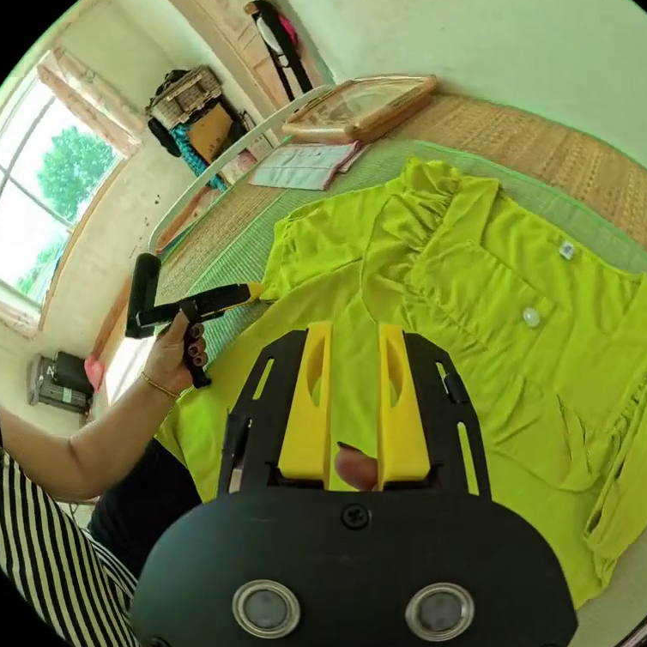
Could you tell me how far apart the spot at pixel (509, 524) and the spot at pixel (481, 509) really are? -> About 0.9 cm.
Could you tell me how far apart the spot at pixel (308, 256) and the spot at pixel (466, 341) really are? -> About 32.4 cm.
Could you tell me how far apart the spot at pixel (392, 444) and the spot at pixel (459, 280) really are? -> About 31.6 cm.
